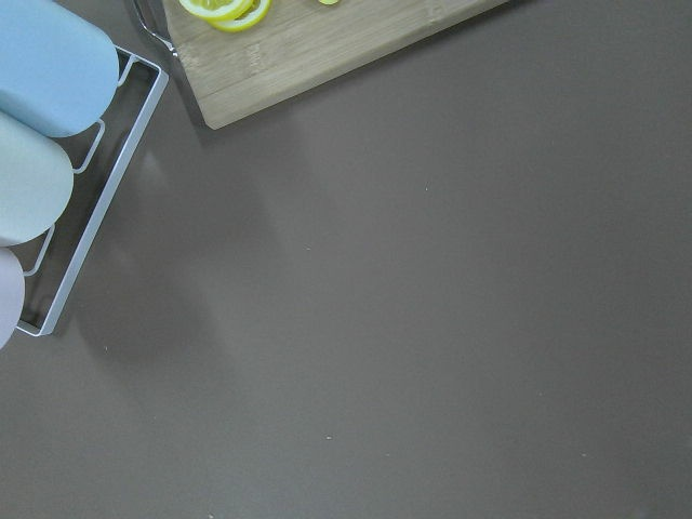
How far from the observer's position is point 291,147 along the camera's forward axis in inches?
15.15

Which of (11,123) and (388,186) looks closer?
(11,123)

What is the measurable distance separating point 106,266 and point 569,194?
1.171 feet

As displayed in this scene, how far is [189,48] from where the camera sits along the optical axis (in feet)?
1.227

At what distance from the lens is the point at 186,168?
390 millimetres

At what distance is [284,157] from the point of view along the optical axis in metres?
0.385

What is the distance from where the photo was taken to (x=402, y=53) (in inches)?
14.98

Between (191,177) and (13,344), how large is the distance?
19.5cm

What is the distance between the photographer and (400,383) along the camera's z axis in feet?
1.239

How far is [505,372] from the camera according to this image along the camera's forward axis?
1.223 ft

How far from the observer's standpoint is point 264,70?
37.1 cm

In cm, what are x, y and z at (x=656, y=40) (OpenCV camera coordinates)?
(22.9, -16.4, 36.9)

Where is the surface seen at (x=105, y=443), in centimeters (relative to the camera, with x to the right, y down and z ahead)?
(-18.8, 14.2, 39.1)

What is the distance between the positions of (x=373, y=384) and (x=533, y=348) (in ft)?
0.398

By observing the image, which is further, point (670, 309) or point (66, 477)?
point (66, 477)

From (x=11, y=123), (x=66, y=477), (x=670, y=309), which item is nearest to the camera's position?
(x=11, y=123)

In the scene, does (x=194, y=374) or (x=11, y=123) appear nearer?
(x=11, y=123)

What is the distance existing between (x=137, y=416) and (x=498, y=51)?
39.2cm

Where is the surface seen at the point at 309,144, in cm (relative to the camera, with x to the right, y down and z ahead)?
(-2.8, -9.0, 38.4)

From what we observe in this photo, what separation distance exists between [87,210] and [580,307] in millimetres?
381

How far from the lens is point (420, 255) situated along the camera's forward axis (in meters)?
0.378

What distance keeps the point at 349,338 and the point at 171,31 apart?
0.873 ft

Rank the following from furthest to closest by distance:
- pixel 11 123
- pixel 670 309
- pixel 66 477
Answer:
pixel 66 477 → pixel 670 309 → pixel 11 123
